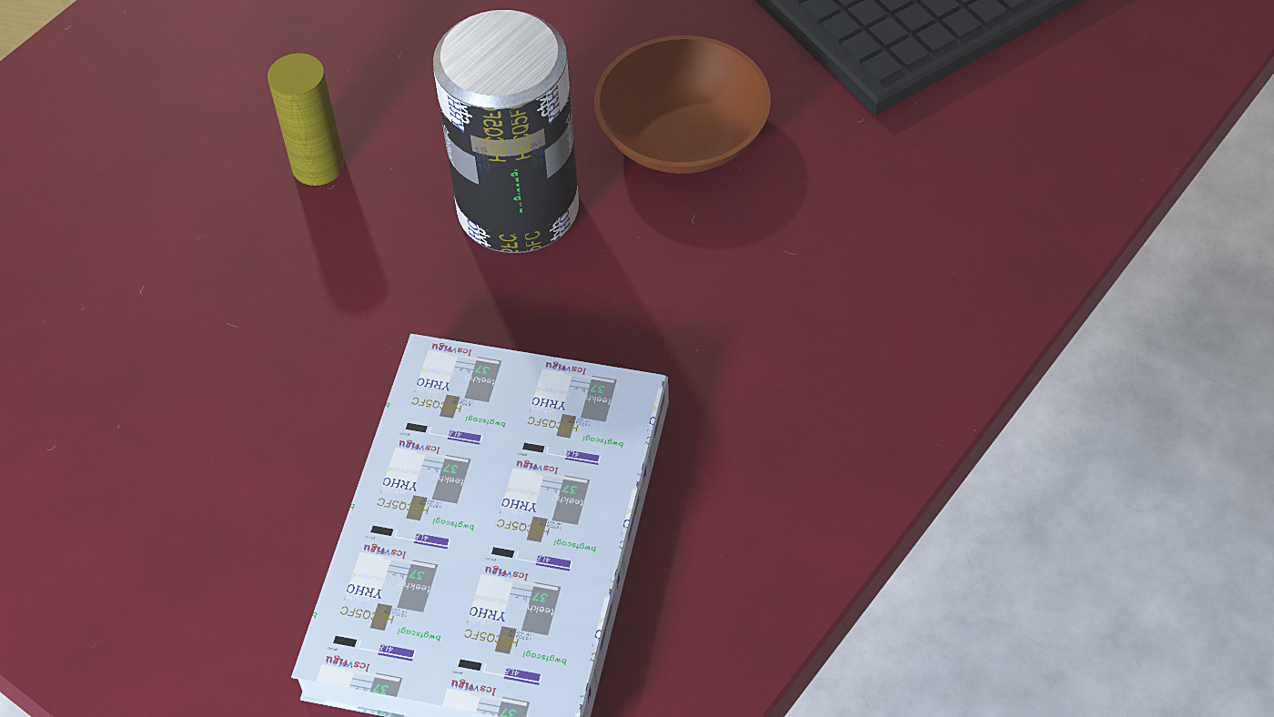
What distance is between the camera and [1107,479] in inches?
71.64

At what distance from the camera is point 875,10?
1113mm

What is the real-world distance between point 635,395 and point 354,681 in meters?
0.197

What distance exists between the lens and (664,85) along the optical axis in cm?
109.7

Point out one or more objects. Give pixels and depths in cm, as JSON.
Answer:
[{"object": "bowl", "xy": [682, 103], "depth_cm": 109.4}]

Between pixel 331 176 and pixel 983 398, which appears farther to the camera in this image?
pixel 331 176

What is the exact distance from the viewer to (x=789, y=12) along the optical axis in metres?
1.118

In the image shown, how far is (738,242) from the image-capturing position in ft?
3.416

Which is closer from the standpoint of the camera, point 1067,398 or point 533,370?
point 533,370

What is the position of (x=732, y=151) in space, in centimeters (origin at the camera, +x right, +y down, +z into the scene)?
(5.1, -11.0, 104.0)

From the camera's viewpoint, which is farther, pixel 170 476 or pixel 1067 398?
pixel 1067 398

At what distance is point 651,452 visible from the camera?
948 millimetres

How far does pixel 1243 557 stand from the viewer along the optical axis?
1769 millimetres

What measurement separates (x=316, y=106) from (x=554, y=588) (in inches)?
11.82

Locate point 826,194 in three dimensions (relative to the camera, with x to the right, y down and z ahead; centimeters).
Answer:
(10.3, -8.9, 105.9)

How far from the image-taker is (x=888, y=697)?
5.577ft

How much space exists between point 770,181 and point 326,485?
0.295 meters

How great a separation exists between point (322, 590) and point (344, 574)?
0.013m
